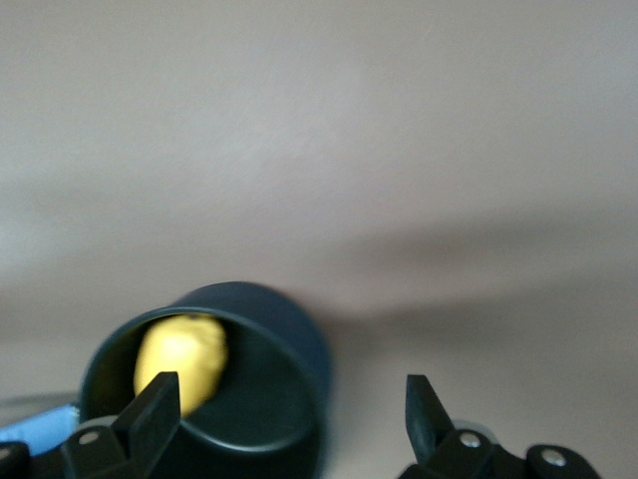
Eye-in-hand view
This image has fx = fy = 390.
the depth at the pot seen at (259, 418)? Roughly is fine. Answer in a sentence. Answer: From where the picture was taken, the pot seen at (259, 418) is about 13 in away.
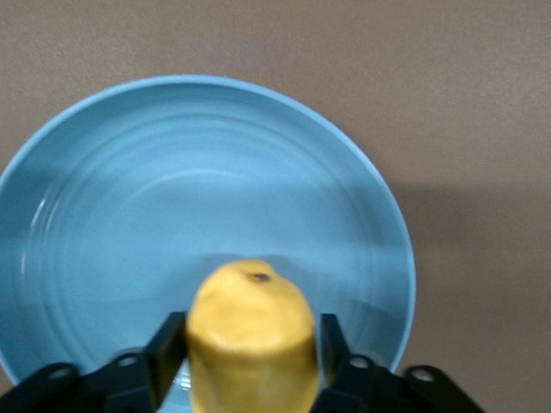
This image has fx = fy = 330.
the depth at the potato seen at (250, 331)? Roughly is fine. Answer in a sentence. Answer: From where the picture was taken, the potato seen at (250, 331) is about 5 in away.
